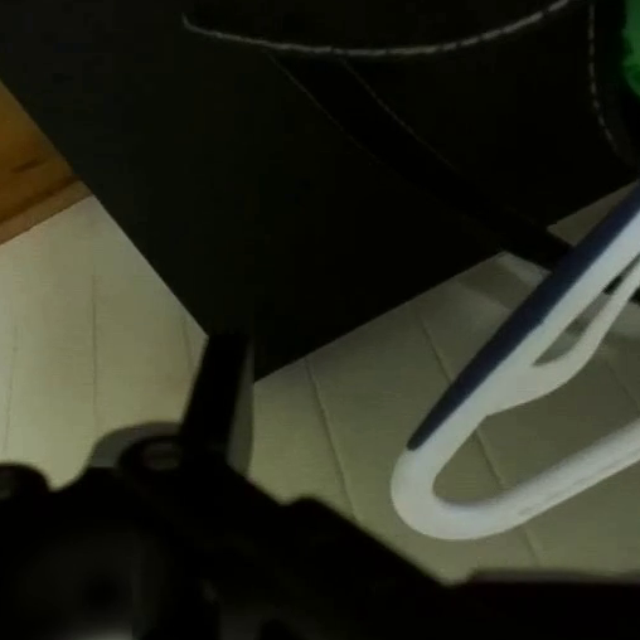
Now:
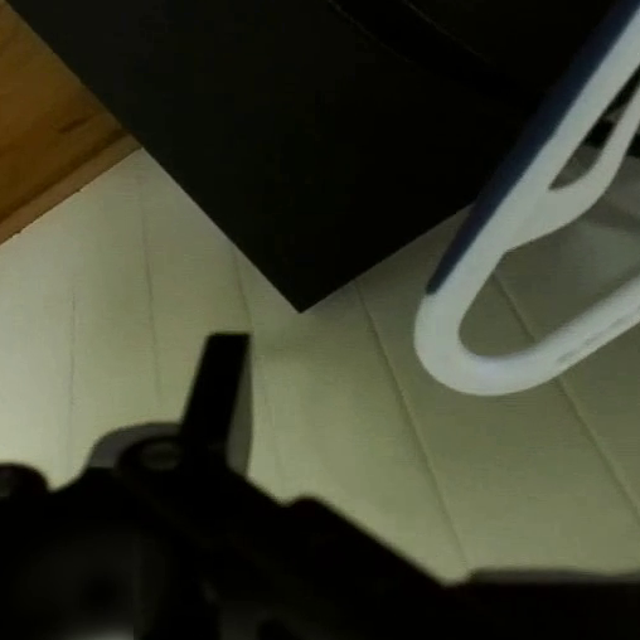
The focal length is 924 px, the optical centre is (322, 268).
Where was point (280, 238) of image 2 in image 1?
[237, 313]
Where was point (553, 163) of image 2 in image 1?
[539, 344]
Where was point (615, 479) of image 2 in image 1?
hidden
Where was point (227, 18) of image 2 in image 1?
[207, 102]
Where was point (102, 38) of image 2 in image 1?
[83, 110]
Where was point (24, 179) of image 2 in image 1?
out of view
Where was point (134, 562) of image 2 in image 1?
on the gripper
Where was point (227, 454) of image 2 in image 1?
on the gripper
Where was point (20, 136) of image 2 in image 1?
out of view
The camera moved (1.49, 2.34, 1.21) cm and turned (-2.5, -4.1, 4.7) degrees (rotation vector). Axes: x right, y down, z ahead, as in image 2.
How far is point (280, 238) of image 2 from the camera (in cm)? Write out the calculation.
In image 1: (237, 313)
Lens distortion: small
Without the rotation = (237, 313) rotated by (2.5, 4.1, -4.7) degrees = (306, 277)
Parallax in y = 277 - 238 = 39 px
Pixels from centre = 277 - 268 = 9 px
Depth = (focal length · move down - pixels from centre · move ahead) / parallax = (924 · 2.34 - 9 · 1.21) / 39 = (2162.16 - 10.89) / 39 = 2151.27 / 39 = 55.2 cm
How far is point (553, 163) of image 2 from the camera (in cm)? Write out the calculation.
In image 1: (539, 344)
Lens distortion: small
Without the rotation = (539, 344) rotated by (2.5, 4.1, -4.7) degrees = (613, 284)
Parallax in y = 284 - 163 = 121 px
Pixels from centre = 284 - 268 = 16 px
Depth = (focal length · move down - pixels from centre · move ahead) / parallax = (924 · 2.34 - 16 · 1.21) / 121 = (2162.16 - 19.36) / 121 = 2142.8 / 121 = 17.7 cm
